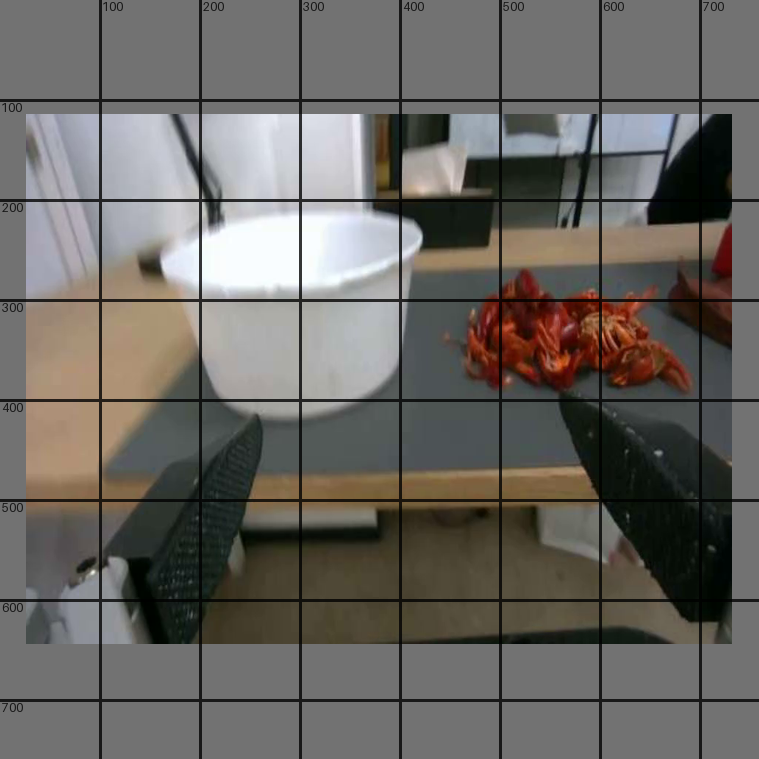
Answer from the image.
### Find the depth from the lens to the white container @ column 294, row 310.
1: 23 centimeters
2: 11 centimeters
1

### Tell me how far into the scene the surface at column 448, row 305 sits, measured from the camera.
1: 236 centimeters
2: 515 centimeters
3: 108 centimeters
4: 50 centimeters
4

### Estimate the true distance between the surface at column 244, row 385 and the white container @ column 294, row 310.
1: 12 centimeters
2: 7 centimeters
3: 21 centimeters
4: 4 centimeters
2

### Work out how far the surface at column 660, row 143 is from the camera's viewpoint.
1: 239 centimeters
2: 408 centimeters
1

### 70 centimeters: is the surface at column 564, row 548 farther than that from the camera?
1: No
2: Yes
2

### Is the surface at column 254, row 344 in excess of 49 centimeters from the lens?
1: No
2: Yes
1

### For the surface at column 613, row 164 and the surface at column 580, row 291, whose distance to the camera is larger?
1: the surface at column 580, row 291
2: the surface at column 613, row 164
2

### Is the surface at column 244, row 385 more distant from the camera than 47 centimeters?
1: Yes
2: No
2

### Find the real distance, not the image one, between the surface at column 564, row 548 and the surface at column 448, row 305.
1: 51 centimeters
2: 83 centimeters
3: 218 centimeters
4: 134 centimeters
2

